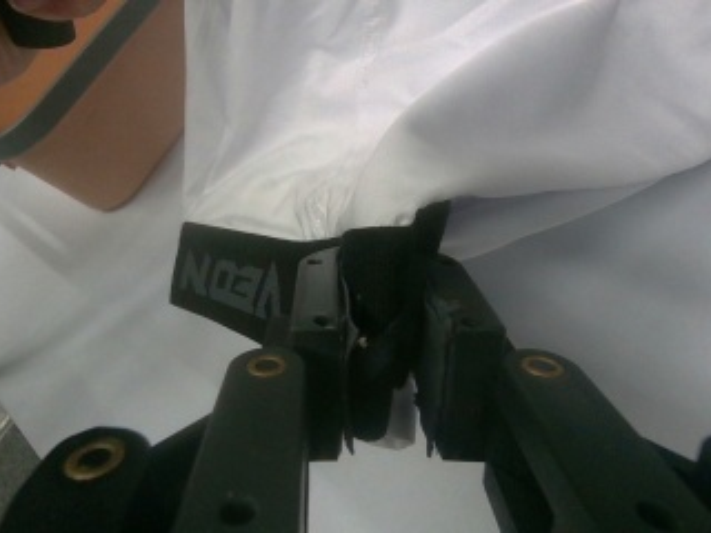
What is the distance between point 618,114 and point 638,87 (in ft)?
0.037

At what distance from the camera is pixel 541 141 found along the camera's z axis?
121 millimetres

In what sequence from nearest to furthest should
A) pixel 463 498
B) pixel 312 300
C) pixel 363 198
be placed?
pixel 312 300 < pixel 363 198 < pixel 463 498

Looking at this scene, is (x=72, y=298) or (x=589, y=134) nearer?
(x=589, y=134)

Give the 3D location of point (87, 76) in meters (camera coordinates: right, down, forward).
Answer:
(-0.153, -0.109, 0.266)

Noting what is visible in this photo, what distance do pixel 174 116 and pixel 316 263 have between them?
27.6 cm

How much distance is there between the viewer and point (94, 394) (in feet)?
0.874

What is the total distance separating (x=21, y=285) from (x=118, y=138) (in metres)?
0.136

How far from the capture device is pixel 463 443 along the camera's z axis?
0.256 feet

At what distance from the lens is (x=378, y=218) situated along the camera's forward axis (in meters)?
0.112

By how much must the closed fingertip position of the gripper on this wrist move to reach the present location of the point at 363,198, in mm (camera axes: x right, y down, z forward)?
(-1, -23, 5)

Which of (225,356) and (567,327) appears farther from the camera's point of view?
(225,356)

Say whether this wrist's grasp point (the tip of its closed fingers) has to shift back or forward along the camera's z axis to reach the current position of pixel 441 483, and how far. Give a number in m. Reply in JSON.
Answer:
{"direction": "forward", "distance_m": 0.072}

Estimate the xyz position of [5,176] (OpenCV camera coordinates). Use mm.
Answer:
(-312, -80, 410)

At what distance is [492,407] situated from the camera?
0.248 ft

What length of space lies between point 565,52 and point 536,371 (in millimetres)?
96

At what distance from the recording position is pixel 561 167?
12.0 cm

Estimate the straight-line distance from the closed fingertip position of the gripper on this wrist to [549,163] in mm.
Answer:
55

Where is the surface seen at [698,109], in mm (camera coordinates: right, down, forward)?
(92, -42, 134)

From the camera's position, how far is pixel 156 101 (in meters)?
0.313

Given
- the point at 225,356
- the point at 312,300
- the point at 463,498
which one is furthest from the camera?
the point at 225,356

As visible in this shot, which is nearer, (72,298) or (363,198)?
(363,198)

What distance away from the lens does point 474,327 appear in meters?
0.074

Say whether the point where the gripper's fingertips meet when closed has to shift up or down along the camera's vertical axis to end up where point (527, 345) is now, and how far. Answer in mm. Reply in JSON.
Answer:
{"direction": "down", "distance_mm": 24}

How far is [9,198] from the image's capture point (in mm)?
392

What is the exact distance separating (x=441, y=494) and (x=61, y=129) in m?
0.274

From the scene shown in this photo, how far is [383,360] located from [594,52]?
4.16 inches
